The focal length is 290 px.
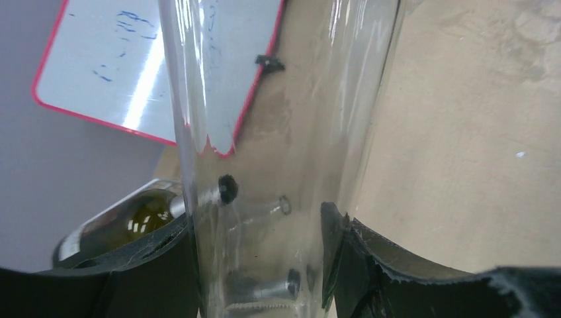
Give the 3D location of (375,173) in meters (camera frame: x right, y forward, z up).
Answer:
(0.106, 0.331, -0.014)

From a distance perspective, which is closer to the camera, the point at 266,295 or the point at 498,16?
the point at 266,295

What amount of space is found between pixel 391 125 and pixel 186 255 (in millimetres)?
297

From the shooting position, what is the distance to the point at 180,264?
0.294ft

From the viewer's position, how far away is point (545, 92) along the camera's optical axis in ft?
0.84

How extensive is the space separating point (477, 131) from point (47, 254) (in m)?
0.71

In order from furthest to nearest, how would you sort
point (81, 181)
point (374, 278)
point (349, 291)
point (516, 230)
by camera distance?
1. point (81, 181)
2. point (516, 230)
3. point (349, 291)
4. point (374, 278)

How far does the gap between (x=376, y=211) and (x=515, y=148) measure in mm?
142

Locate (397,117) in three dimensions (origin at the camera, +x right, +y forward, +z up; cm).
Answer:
(13.2, 33.4, 5.2)

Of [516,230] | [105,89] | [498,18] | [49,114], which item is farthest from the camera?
[49,114]

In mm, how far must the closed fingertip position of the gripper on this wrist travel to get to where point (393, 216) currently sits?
204

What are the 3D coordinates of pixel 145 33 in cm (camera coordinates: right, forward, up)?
(-21.6, 43.7, 19.9)

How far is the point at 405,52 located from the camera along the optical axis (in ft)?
1.15

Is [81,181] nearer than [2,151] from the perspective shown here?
No

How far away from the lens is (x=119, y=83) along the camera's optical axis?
427 mm

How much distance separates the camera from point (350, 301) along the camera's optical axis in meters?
0.09

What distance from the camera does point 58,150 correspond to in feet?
1.64

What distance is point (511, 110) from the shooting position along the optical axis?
26.9 cm

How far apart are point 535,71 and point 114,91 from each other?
520 millimetres

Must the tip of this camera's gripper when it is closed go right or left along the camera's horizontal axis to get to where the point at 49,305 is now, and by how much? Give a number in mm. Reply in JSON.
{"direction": "left", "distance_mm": 29}

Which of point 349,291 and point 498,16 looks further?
point 498,16

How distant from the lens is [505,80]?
0.914 ft

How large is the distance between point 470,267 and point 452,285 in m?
0.27

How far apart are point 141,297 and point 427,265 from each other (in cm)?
7.0

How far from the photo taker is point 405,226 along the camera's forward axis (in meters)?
0.30

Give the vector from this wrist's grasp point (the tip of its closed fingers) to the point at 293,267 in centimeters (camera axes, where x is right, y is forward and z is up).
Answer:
(1.1, -5.7, -0.9)

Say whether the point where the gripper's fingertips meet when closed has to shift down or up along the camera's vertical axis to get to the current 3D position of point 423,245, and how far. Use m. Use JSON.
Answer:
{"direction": "down", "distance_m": 0.058}
